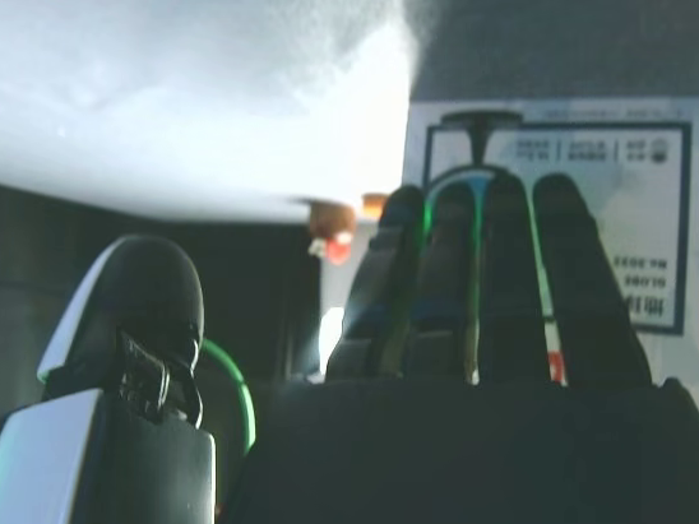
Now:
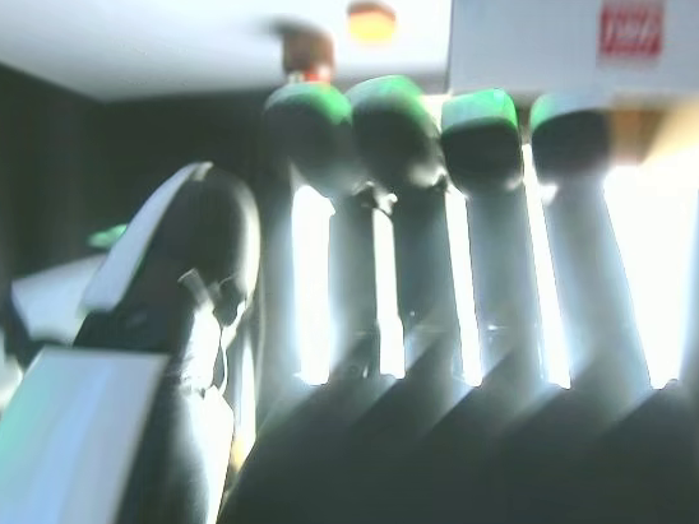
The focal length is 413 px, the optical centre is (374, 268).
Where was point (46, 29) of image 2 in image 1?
[163, 181]
